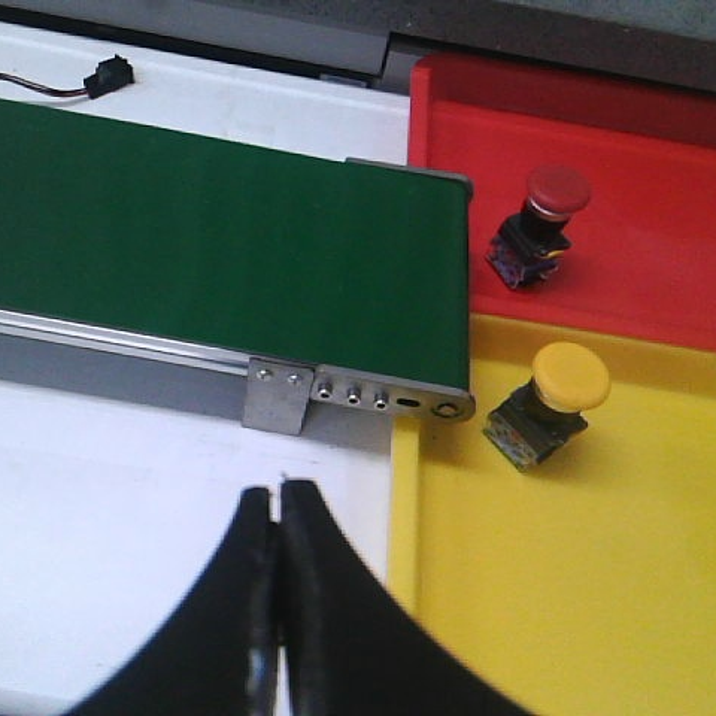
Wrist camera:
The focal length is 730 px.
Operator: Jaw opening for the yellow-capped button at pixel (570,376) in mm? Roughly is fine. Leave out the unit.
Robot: 37
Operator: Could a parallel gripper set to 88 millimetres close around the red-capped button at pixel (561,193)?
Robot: Yep
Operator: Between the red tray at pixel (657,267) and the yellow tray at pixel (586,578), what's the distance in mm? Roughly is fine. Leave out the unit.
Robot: 240
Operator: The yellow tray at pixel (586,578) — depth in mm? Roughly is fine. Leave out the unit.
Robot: 381
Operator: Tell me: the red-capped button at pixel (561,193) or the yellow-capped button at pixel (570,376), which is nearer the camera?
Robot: yellow-capped button
